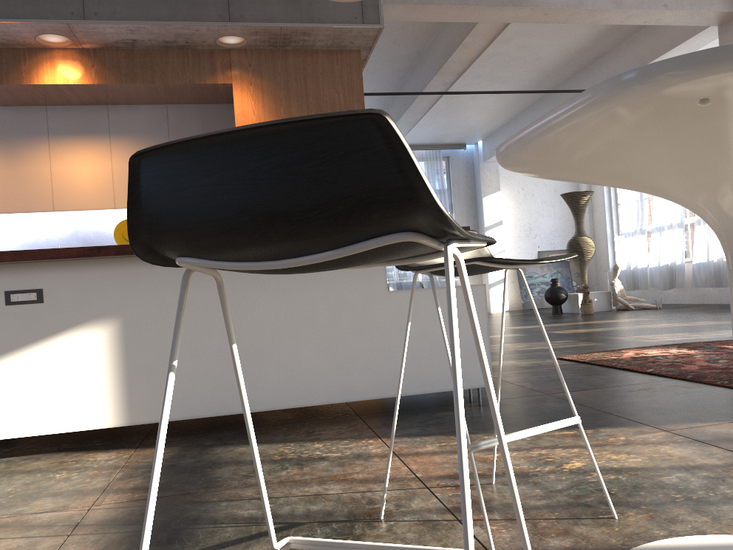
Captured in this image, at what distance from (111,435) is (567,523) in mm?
2631

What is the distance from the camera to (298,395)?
3292mm

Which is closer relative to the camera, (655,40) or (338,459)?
(338,459)

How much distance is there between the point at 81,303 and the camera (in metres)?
3.14

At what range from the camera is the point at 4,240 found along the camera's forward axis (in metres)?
5.78

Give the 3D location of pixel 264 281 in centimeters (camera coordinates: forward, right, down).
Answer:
(329, -51, 3)

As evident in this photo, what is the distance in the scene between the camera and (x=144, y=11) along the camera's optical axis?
4.82m

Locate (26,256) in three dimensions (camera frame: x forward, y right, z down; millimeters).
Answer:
(2989, -1522, -83)

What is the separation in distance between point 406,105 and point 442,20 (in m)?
3.66

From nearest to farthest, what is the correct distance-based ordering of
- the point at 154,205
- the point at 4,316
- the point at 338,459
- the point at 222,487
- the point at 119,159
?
the point at 154,205, the point at 222,487, the point at 338,459, the point at 4,316, the point at 119,159

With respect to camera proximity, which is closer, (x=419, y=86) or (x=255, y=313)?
(x=255, y=313)

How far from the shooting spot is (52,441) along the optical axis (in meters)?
3.47

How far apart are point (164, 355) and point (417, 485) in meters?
1.57

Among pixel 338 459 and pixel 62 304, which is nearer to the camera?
pixel 338 459

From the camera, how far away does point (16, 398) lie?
3.07m

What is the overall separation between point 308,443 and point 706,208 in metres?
2.13

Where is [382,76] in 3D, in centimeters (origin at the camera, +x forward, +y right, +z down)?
(1014, 24, -305)

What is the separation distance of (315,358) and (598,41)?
782 centimetres

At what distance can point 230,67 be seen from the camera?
540 centimetres

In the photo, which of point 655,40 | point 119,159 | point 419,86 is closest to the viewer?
point 119,159

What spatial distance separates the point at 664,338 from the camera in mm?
6289

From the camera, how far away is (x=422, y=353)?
11.2 ft

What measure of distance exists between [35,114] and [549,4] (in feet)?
16.0
